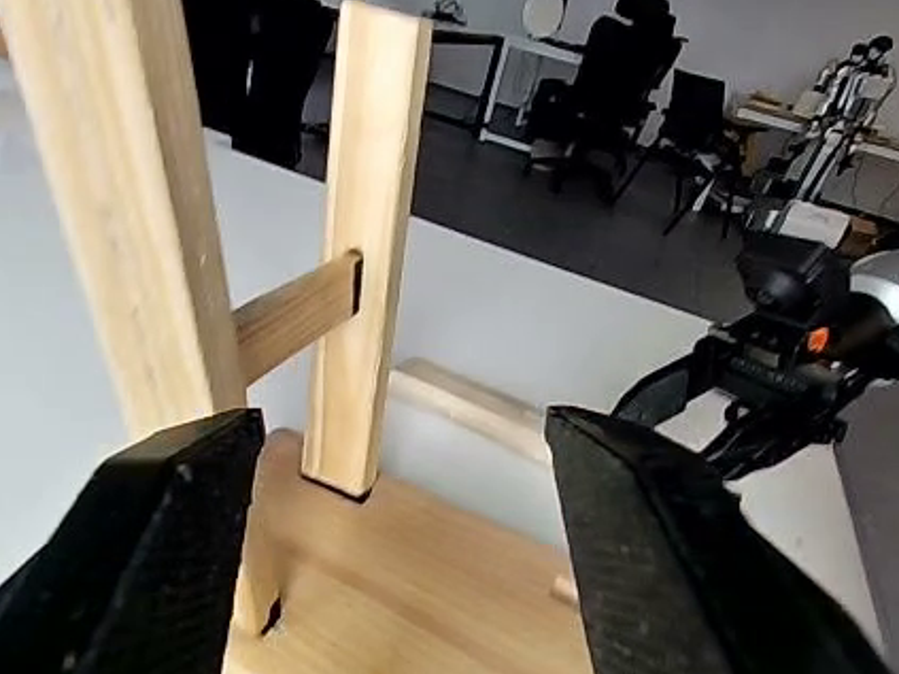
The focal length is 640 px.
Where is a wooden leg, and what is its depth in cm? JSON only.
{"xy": [381, 43], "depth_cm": 25.5}
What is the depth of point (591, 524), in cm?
8.5
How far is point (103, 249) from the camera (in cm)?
15.8
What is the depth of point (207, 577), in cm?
7.7
